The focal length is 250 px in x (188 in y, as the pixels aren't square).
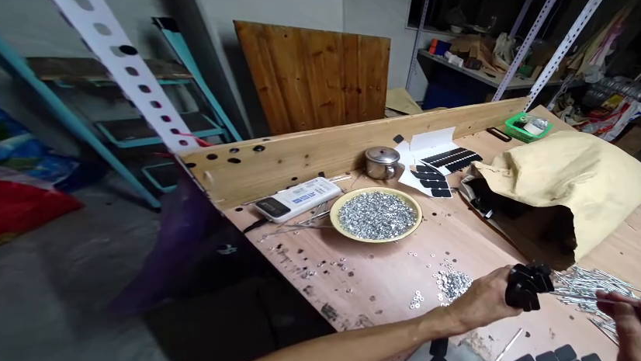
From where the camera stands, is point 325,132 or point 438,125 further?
point 438,125

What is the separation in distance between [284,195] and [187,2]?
1.022m

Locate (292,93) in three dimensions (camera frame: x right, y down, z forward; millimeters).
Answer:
(-105, -525, 1372)

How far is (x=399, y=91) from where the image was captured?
1.761 m

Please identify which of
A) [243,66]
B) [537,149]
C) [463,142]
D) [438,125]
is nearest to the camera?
[537,149]

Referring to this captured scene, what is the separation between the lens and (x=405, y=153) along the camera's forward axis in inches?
29.03

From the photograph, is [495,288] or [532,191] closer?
[495,288]

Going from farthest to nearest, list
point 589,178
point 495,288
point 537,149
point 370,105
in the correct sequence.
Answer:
point 370,105
point 537,149
point 589,178
point 495,288

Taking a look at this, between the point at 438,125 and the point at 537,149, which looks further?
the point at 438,125

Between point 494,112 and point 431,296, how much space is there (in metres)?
0.894

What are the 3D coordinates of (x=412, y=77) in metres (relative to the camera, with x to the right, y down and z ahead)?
(0.676, -1.155, 2.045)

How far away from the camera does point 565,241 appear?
40.3cm

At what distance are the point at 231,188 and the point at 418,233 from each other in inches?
14.38

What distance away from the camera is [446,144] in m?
0.809

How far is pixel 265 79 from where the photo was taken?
127.8 cm

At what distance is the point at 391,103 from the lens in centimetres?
173.4

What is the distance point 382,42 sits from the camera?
1.278 metres

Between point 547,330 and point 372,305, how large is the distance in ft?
1.054

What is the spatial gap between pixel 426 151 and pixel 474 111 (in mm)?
263

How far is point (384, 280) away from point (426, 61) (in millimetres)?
2165

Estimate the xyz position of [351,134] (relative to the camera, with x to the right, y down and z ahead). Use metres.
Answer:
(0.061, -0.137, 0.609)

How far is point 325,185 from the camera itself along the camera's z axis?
0.629 metres

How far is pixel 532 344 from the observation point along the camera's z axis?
306 mm
